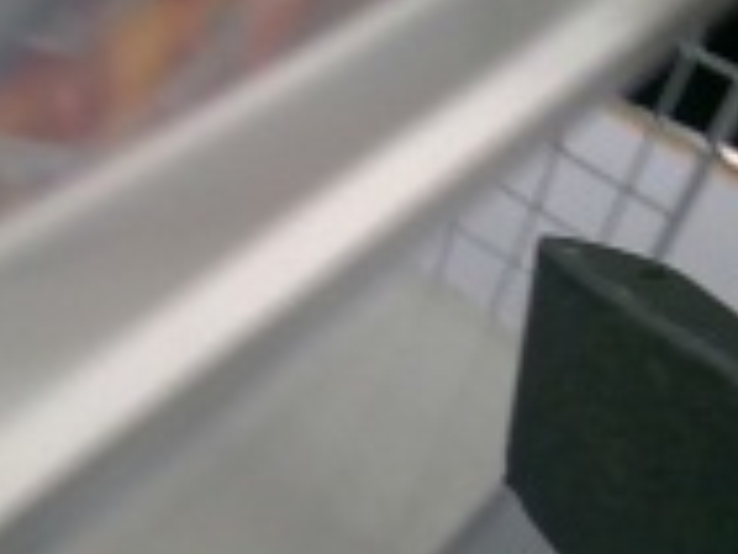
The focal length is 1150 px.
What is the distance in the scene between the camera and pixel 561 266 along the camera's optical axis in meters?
0.107

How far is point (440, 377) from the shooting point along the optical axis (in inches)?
16.43

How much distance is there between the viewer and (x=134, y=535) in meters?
0.342

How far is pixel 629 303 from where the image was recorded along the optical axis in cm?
9.8

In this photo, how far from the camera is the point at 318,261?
0.167m

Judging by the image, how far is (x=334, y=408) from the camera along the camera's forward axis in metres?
0.396

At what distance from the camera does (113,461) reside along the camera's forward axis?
13.9cm

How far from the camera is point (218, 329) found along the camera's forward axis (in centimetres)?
15.4

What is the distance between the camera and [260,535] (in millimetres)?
352

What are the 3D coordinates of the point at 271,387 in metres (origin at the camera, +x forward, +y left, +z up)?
(0.397, 0.035, -0.038)
